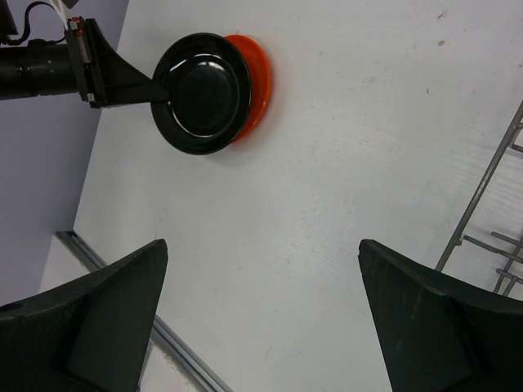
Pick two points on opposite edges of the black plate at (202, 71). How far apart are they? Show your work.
Actual size ≈ 15.6 cm
Opposite edges: (201, 33), (201, 153)
Apparent size = 153 - 33 = 120 px
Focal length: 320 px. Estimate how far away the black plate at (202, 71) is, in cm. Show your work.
Distance from the camera = focal length * actual size / apparent size = 320 * 15.6 / 120 = 41.6 cm
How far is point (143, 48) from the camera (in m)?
0.565
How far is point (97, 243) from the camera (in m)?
0.641
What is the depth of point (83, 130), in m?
0.673
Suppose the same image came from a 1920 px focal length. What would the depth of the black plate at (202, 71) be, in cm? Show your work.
Distance from the camera = focal length * actual size / apparent size = 1920 * 15.6 / 120 = 249.6 cm
